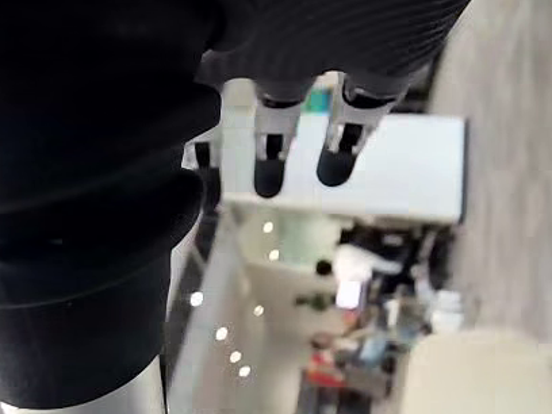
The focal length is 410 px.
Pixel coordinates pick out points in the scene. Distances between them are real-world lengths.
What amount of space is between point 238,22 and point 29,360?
63mm

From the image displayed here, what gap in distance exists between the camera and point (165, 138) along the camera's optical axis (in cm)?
5.6

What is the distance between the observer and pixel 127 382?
2.80 inches

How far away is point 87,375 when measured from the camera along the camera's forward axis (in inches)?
2.55

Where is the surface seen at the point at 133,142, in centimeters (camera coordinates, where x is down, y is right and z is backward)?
(-0.8, -1.9, -5.1)

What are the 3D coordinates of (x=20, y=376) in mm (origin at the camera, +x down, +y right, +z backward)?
(27, -41, -61)

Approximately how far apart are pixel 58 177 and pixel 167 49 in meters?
0.022

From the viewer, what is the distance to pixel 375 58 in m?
0.098

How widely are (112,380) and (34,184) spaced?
0.040 m

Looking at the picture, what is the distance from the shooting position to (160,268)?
0.070 m

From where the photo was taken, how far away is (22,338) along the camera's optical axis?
58 millimetres

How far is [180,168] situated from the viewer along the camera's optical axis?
0.068 m

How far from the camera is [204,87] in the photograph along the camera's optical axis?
0.066m

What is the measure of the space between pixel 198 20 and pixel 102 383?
60 mm

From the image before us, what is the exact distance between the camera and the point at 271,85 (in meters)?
0.118

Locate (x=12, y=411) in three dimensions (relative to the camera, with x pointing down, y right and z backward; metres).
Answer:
(0.035, -0.045, -0.065)

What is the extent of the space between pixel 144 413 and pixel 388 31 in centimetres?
9.1
